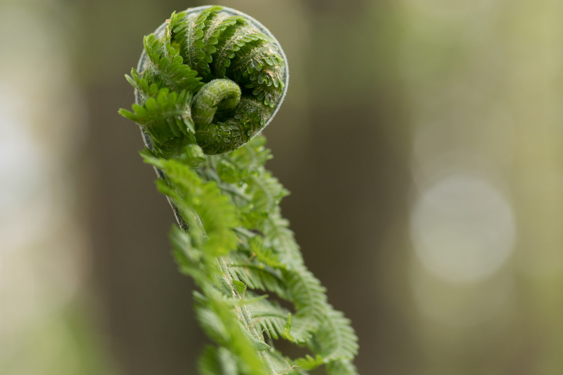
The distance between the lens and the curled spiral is 0.114m.
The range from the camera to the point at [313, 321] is 0.148m.
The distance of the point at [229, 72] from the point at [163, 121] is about 0.024m.
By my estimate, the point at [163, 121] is 0.102m from the camera.
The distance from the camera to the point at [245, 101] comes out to 0.115m.
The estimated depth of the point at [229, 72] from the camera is 0.115m.
